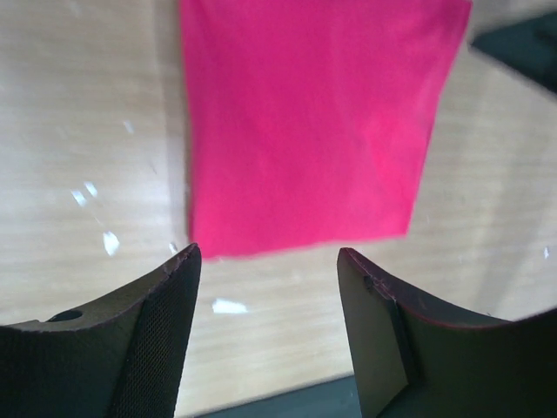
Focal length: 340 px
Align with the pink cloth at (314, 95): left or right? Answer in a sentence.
To line up with the pink cloth at (314, 95), the gripper must shift right.
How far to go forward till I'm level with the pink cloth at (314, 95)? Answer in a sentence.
Ignoring sideways offset, the pink cloth at (314, 95) is ahead of the fingertips along the gripper's pointing direction by 149 millimeters.
